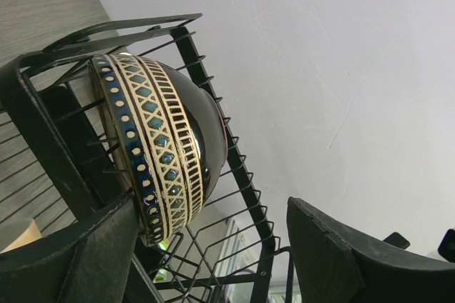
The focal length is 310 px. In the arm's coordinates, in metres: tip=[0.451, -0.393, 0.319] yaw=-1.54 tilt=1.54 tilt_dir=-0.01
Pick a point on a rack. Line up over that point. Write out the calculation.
Rack: at (36, 106)
Spot straight below the gripper: (199, 201)
Offset right in the picture: about -0.070 m
Offset up in the picture: about 0.024 m
Picture right, in the arm's axes = (cos(yaw), sin(yaw)) = (cos(-1.54), sin(-1.54)) = (0.031, -1.000)
Picture up, in the arm's axes = (-sin(yaw), cos(yaw)) = (1.000, 0.031)
Move = offset right * picture right + offset up * picture up = -0.070 * (0.031, -1.000) + 0.024 * (1.000, 0.031) = (0.022, 0.071) m
Target = tip + move = (0.451, -0.393) + (0.022, 0.071) = (0.473, -0.322) m
Distance to move = sqrt(0.022^2 + 0.071^2) = 0.074 m
Lined up before moving (within 0.02 m)? 0.074 >= 0.02, so no
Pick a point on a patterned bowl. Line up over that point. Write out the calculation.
Patterned bowl: at (162, 119)
Spot straight below the gripper: (199, 201)
Offset right in the picture: about -0.039 m
Offset up in the picture: about 0.019 m
Picture right, in the arm's axes = (cos(yaw), sin(yaw)) = (cos(-1.54), sin(-1.54)) = (0.031, -1.000)
Picture up, in the arm's axes = (-sin(yaw), cos(yaw)) = (1.000, 0.031)
Move = offset right * picture right + offset up * picture up = -0.039 * (0.031, -1.000) + 0.019 * (1.000, 0.031) = (0.018, 0.040) m
Target = tip + move = (0.451, -0.393) + (0.018, 0.040) = (0.469, -0.353) m
Distance to move = sqrt(0.018^2 + 0.040^2) = 0.044 m
Lined up before moving (within 0.02 m)? 0.044 >= 0.02, so no
